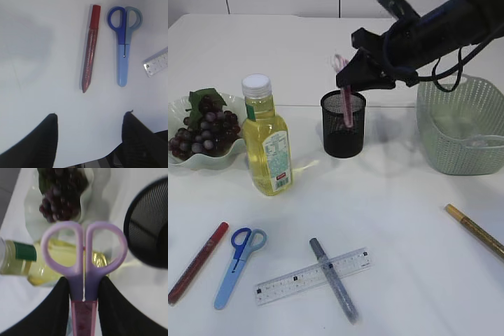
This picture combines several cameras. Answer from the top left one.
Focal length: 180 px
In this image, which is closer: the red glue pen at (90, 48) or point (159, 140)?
Looks like point (159, 140).
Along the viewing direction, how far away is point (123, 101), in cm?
Looks like 30.0 centimeters.
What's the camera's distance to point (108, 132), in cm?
The depth is 30.7 centimeters.
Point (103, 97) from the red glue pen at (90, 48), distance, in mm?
My estimate is 84 millimeters.
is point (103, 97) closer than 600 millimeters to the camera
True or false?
True.
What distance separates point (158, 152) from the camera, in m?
Somewhere near 0.075 meters.
